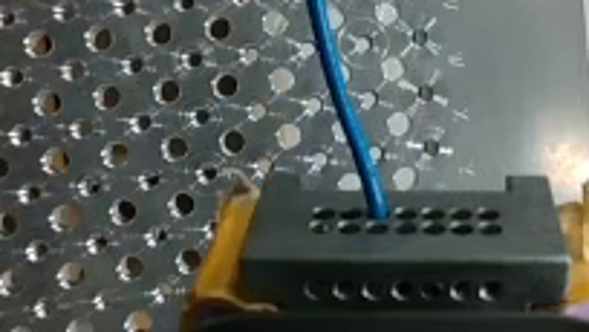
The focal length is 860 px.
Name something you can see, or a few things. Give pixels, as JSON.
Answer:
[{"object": "black connector", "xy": [399, 241]}, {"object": "blue cable", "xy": [321, 21]}]

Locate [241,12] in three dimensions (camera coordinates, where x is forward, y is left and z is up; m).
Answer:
(0.318, 0.019, 0.055)

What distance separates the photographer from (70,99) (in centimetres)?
31.9

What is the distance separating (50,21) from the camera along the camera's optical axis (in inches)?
12.51

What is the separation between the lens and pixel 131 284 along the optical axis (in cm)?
32.1

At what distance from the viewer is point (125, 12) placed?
0.321m

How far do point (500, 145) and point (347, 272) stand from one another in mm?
222

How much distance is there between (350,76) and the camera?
0.319m

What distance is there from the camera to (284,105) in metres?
0.319

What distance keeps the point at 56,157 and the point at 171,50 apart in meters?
0.056

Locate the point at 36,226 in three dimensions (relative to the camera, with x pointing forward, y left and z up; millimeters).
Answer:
(320, 91, -22)

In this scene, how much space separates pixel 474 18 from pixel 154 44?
0.384ft

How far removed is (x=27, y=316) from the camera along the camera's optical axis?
12.66 inches

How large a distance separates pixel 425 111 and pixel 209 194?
8.5 centimetres

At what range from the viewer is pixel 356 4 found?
0.317 m
